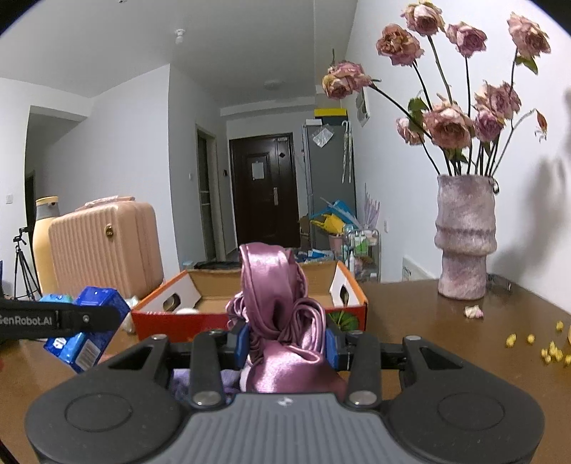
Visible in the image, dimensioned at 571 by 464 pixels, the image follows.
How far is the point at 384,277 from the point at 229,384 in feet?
5.974

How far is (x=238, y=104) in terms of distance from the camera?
4.070 meters

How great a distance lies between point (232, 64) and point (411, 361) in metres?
3.582

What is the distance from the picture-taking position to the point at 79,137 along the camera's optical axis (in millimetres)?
2499

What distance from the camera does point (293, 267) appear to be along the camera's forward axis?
126 mm

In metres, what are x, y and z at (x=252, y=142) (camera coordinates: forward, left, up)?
(4.529, 0.626, 2.119)

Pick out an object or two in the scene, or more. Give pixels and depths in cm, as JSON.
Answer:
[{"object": "tissue pack", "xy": [85, 339], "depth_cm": 14.1}, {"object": "bunched pink satin cloth", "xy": [282, 321], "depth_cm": 12.0}]

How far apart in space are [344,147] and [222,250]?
7.957 ft

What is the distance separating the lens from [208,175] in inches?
156.71

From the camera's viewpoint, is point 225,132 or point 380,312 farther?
point 225,132

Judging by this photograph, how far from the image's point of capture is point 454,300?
0.439 meters

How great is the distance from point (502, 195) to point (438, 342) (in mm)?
482

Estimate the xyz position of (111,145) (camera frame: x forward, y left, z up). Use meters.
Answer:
(2.500, 2.113, 1.362)

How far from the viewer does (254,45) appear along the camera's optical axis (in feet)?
7.215

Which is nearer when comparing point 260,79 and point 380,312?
point 380,312

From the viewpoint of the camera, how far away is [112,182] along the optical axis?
2602 millimetres

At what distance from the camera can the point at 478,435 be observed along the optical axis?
0.035 metres

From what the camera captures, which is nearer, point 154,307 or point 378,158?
point 154,307
